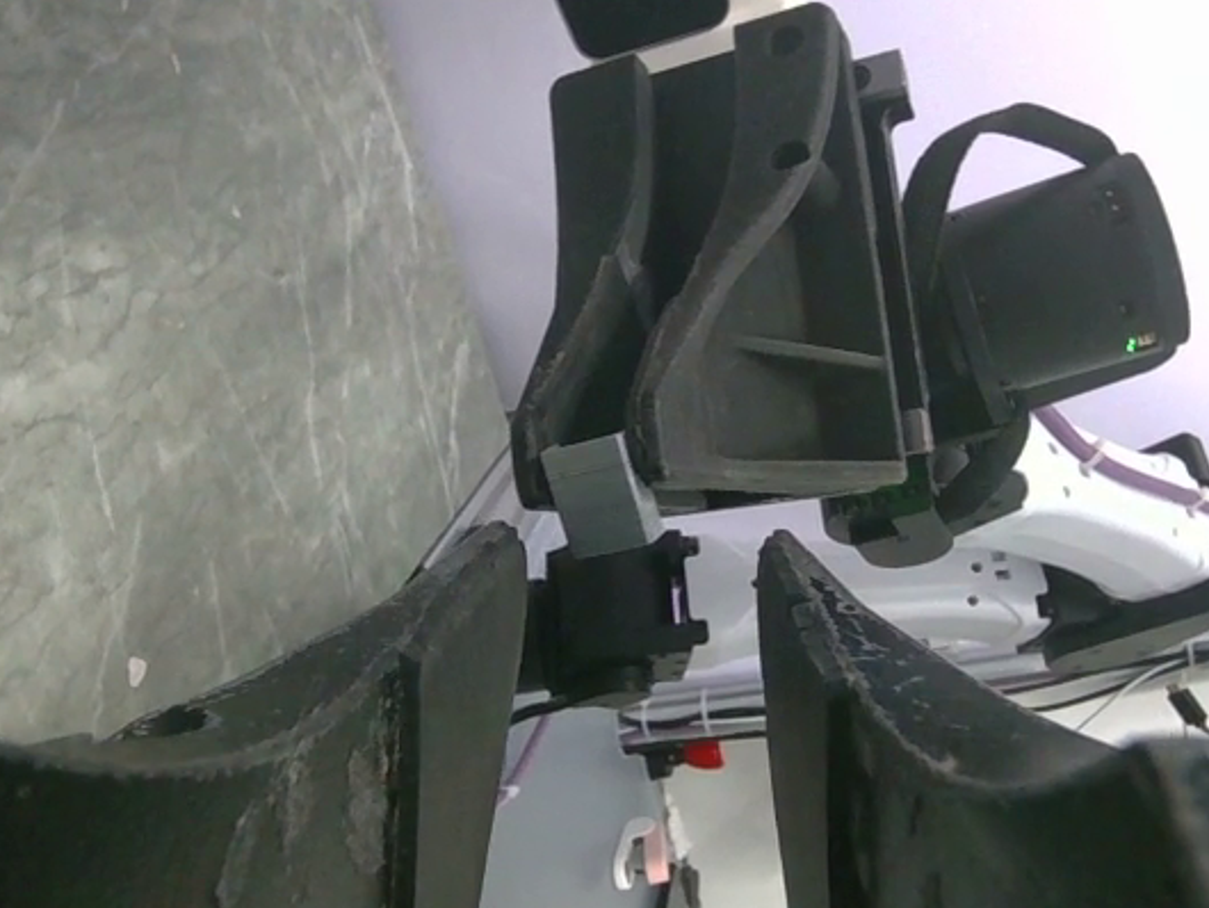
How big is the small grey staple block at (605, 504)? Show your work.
True span ≈ 1.6 cm
Endpoints: (586, 441), (620, 550)
Apparent span = √((620 − 586)² + (550 − 441)²) = 114 px
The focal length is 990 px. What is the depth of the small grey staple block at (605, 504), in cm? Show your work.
Distance from the camera = focal length × true span / apparent span = 990 × 1.6 / 114 = 13.9 cm
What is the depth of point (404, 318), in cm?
61.7
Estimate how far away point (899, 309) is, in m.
0.212
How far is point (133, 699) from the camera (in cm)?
33.8
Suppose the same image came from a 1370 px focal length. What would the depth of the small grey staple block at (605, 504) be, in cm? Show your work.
Distance from the camera = focal length × true span / apparent span = 1370 × 1.6 / 114 = 19.2 cm
